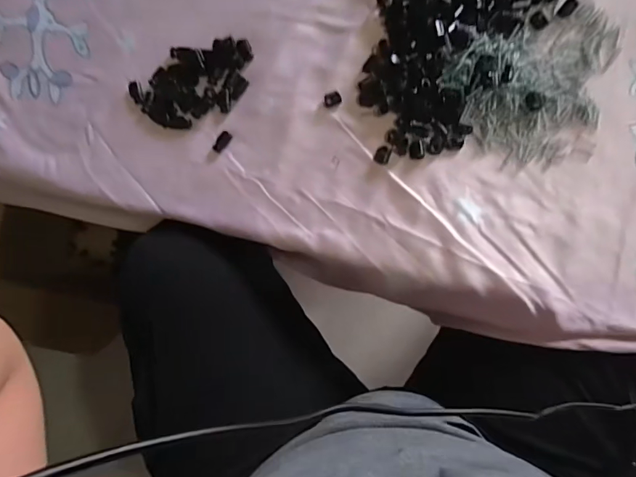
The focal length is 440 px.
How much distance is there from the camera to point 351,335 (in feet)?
2.868

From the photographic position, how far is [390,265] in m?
0.385

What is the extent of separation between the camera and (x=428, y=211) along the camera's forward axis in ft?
1.238

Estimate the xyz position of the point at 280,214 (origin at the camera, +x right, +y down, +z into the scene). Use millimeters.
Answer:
(-34, -22, 400)

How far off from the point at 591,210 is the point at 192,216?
0.349 meters

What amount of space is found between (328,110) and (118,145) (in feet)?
0.681

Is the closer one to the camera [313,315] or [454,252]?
[454,252]

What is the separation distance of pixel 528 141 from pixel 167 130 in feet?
1.067

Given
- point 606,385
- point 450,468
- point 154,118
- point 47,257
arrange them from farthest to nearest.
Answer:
point 47,257, point 154,118, point 606,385, point 450,468

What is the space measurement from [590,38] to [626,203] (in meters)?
0.140

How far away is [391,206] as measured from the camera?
383 mm

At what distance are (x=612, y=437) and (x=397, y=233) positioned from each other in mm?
239

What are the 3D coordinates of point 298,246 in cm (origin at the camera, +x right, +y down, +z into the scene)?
(-1.8, 0.8, 39.8)

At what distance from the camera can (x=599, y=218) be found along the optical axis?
359 millimetres

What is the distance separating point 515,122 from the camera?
36.9 centimetres

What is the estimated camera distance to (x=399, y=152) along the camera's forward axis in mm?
383

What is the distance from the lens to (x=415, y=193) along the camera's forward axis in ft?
1.246

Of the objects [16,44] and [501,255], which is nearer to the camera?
[501,255]

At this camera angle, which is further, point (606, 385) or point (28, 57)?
point (28, 57)

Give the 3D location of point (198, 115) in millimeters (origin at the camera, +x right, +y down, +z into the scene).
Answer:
(-114, -117, 416)

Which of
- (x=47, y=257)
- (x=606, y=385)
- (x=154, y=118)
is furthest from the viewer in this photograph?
(x=47, y=257)

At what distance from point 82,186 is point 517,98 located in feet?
1.351

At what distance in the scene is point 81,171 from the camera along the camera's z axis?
43.1cm
